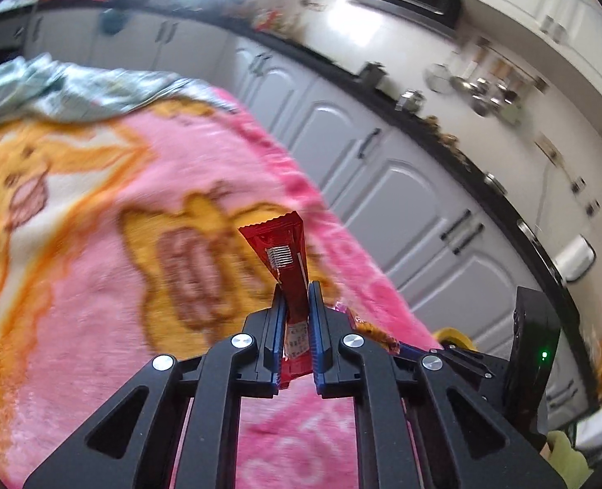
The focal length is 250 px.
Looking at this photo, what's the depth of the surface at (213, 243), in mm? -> Roughly 234 mm.
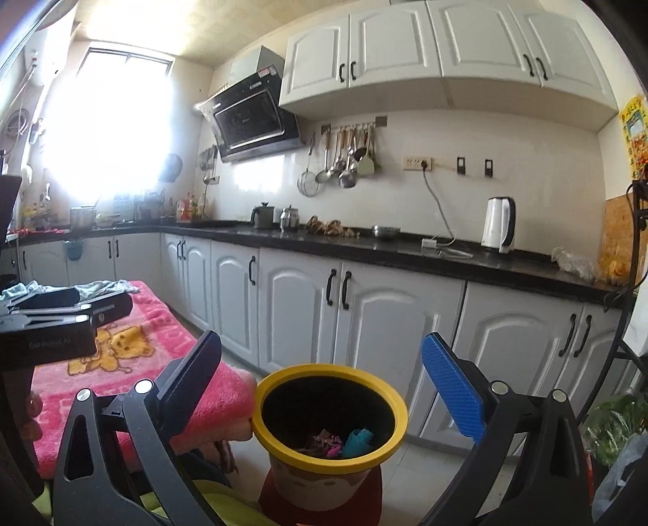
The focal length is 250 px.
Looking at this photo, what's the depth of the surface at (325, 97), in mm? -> Roughly 1090 mm.
